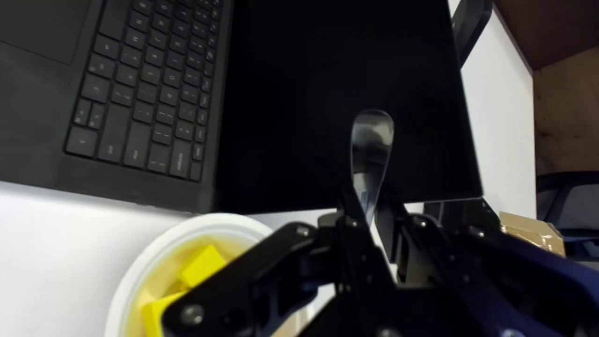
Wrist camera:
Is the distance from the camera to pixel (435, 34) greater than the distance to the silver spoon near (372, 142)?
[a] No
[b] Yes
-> b
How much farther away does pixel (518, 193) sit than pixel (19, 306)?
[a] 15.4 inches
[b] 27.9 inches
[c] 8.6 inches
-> b
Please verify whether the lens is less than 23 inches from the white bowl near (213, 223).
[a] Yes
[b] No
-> a
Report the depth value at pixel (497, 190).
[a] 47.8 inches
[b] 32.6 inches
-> b
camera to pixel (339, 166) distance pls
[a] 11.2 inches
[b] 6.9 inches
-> a
